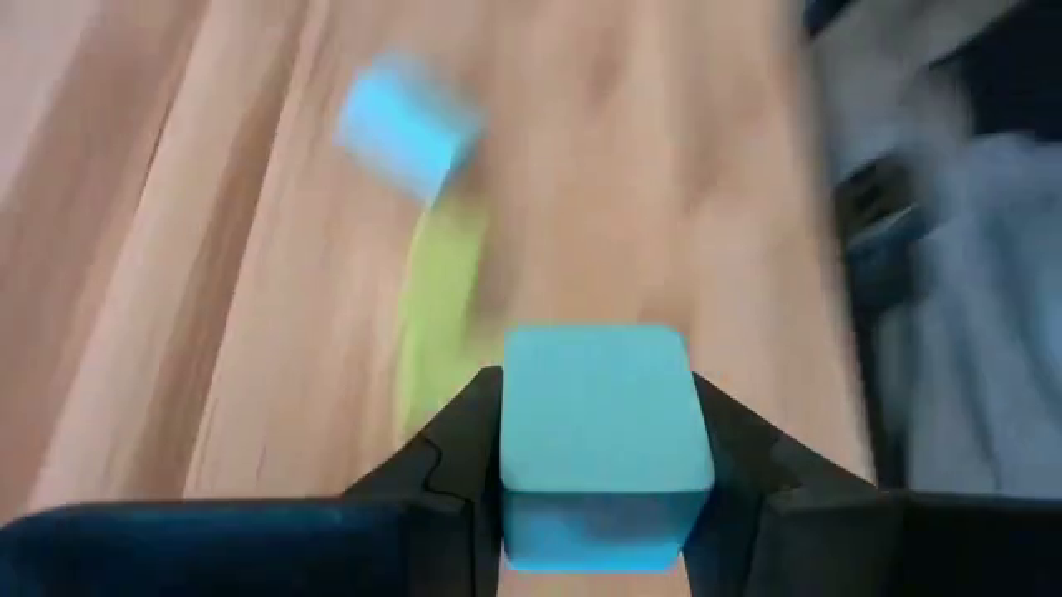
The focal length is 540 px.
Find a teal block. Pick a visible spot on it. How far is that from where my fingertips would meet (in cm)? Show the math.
Where the fingertips would meet: pixel (584, 397), depth ≈ 11.0 cm
Teal block: pixel (606, 455), depth ≈ 7.6 cm
Forward = object depth - fingertip depth = 7.6 - 11.0 = -3.4 cm
Right of the fingertips ≈ 0.0 cm
Down from the fingertips ≈ 0.3 cm
Total distance = √(forward² + right² + down²) = √((-3.4)² + 0.0² + 0.3²) = 3.4 cm
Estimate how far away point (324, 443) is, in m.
0.214
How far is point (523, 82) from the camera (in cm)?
31.7
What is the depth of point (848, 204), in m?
0.359
